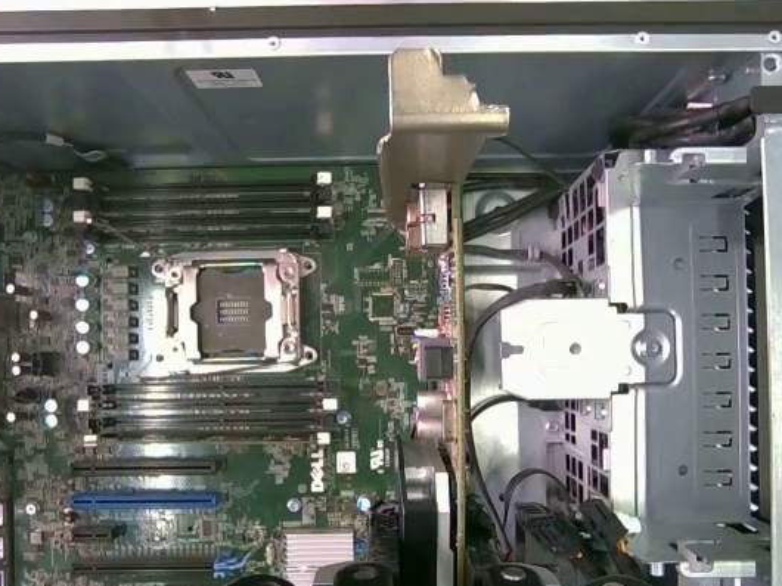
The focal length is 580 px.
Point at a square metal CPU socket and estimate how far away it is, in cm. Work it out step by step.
Position in the image: (235, 318)
Opposite edges: (166, 313), (299, 310)
Apparent span = sqrt((299 - 166)^2 + (313 - 310)^2) = 133 px
True span: about 8.3 cm
Distance from the camera = focal length * true span / apparent span = 580 * 8.3 / 133 = 36.2 cm
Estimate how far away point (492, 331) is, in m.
0.36
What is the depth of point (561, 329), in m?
0.28
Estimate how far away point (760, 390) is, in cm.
27.5
